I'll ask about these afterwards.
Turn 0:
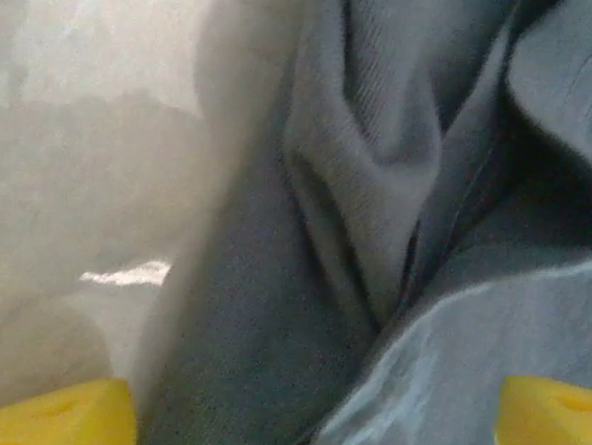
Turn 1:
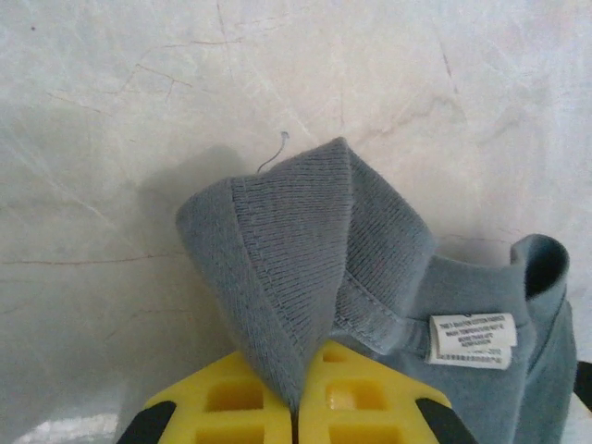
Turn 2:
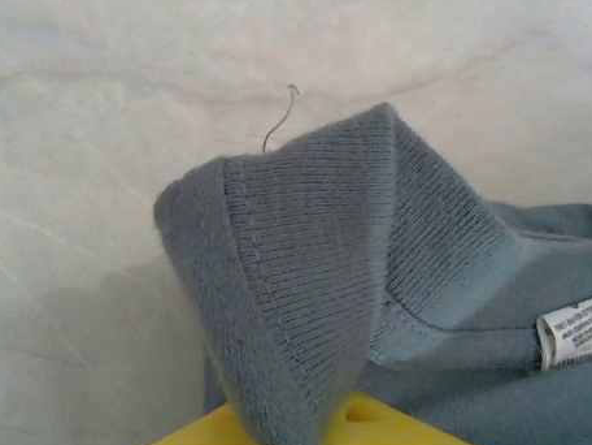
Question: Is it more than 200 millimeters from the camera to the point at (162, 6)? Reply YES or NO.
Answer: NO

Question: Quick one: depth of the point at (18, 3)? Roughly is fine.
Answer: 143 millimeters

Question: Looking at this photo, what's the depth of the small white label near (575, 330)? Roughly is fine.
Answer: 119 millimeters

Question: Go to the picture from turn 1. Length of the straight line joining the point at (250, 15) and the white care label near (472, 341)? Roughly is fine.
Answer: 119 millimeters

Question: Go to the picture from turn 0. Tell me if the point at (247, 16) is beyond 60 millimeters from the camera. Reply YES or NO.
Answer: YES

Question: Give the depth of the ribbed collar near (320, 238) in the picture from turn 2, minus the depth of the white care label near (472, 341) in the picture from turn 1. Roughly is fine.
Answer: -45 millimeters

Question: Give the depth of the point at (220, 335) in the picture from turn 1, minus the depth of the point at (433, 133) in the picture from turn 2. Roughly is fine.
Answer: -89 millimeters

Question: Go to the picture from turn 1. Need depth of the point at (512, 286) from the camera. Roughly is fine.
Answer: 124 millimeters

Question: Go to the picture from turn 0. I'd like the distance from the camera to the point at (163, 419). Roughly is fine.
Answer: 103 millimeters

